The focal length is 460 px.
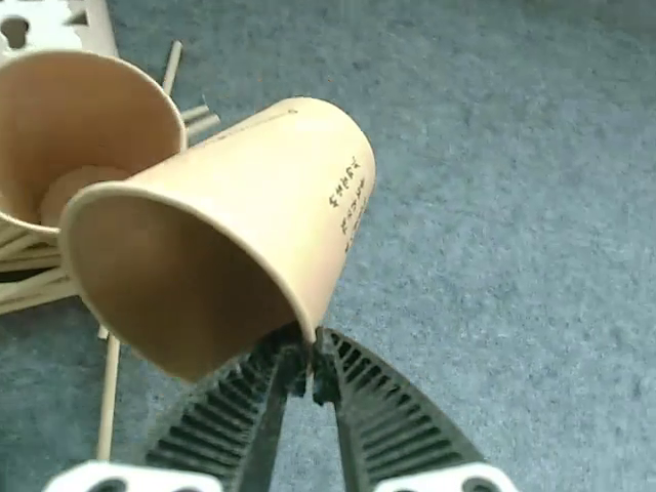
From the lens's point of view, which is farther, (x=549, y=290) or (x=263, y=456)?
(x=549, y=290)

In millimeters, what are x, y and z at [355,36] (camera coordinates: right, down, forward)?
(11, -154, 340)

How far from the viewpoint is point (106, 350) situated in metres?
0.246

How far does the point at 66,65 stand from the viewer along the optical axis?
0.567 feet

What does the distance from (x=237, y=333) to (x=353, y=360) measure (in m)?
0.059

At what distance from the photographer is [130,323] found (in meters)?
0.141

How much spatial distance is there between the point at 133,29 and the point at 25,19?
4.29 inches

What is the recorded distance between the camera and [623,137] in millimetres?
388

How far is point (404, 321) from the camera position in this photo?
0.296m

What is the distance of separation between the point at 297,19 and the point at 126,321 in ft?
0.874

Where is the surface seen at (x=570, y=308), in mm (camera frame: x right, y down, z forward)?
(165, 44, 332)

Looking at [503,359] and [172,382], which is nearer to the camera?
[172,382]

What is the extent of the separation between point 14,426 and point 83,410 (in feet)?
0.104

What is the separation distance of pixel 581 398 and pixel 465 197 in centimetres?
15.9

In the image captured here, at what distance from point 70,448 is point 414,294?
20.9 cm

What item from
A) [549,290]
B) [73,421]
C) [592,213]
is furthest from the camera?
[592,213]

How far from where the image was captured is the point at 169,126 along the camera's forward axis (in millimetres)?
195

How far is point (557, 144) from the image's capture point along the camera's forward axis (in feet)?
1.201

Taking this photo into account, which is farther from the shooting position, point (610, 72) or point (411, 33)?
point (610, 72)

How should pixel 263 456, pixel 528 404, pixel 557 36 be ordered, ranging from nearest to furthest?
pixel 263 456 < pixel 528 404 < pixel 557 36

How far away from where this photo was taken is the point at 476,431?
29.2 cm

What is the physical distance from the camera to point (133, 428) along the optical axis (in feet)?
0.796

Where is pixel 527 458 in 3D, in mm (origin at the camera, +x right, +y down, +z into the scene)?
(120, 136, 298)
